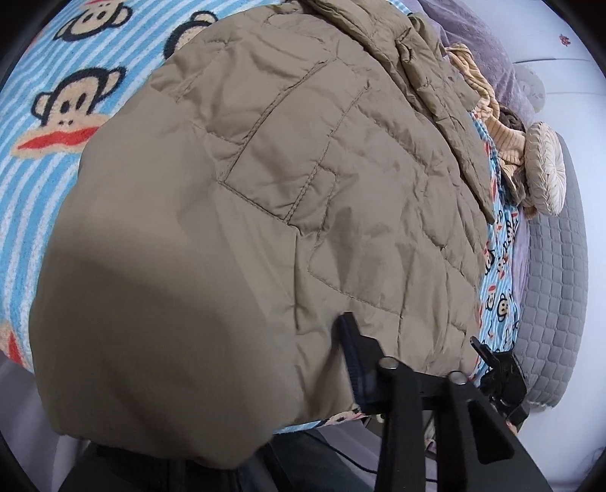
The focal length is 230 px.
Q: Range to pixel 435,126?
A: 24.4 centimetres
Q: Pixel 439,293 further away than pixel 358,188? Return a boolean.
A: true
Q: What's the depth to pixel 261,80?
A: 10.0 centimetres
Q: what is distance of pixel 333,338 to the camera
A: 11.4 centimetres
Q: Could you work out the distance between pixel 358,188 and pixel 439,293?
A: 13.2 centimetres
